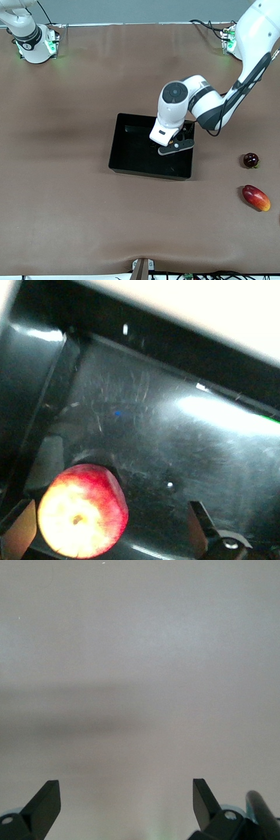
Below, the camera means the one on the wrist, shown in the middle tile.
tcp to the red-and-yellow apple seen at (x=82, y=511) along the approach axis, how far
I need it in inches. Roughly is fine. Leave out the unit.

1

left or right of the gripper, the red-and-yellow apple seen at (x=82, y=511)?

left

